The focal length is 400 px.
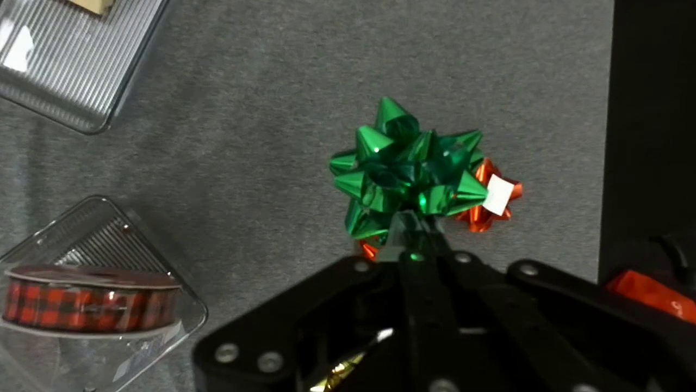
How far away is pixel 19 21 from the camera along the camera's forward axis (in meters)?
0.270

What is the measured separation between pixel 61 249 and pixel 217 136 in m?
0.139

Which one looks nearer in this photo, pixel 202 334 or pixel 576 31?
pixel 202 334

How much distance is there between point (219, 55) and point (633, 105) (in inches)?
28.16

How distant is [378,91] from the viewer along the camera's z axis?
13.47 inches

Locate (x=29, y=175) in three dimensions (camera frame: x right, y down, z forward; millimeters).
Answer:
(-225, -16, 283)

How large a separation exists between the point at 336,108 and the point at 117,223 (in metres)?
0.192

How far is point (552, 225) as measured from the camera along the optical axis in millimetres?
406

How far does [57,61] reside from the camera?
0.916ft

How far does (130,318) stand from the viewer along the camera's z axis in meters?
0.225

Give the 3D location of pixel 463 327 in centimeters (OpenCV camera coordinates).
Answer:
(3.0, 3.3, 10.3)

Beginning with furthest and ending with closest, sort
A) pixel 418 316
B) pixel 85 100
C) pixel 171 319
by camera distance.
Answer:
1. pixel 85 100
2. pixel 171 319
3. pixel 418 316

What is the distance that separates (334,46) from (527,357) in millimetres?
299

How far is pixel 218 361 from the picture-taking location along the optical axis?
8.2 centimetres

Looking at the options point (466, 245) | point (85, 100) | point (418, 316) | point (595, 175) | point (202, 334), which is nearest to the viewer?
point (418, 316)

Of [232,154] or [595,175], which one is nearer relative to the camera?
[232,154]

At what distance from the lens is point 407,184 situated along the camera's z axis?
158 mm

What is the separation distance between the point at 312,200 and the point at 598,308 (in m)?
0.254

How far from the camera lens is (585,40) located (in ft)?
1.294

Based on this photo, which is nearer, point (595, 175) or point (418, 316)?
point (418, 316)

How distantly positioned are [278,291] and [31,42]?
0.825ft

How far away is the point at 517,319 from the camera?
91 mm

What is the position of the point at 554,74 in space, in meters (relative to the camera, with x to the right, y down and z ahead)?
(0.201, -0.120, 0.389)
